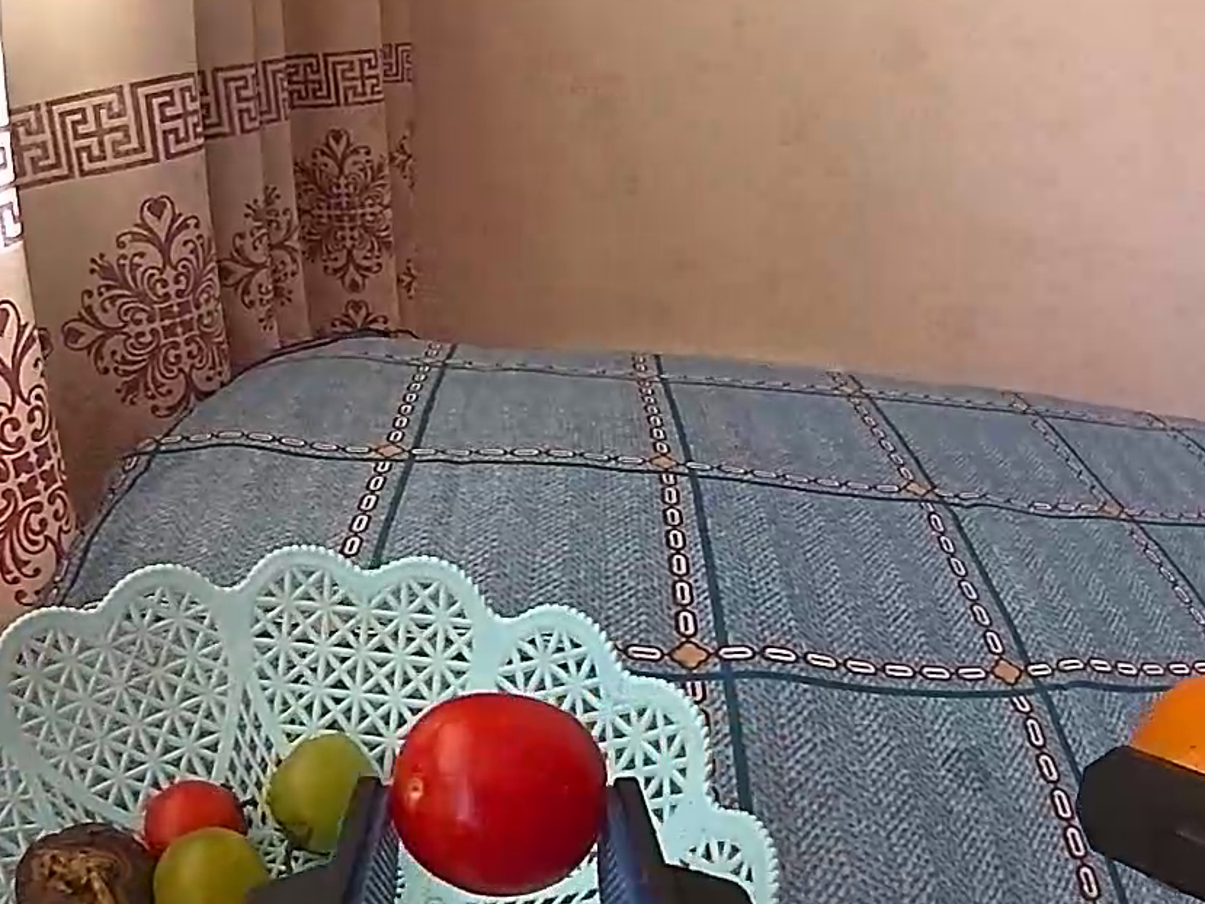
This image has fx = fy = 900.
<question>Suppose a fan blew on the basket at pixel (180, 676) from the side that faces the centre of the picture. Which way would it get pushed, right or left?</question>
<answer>left</answer>
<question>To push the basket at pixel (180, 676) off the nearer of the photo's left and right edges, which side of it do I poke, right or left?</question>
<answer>right</answer>
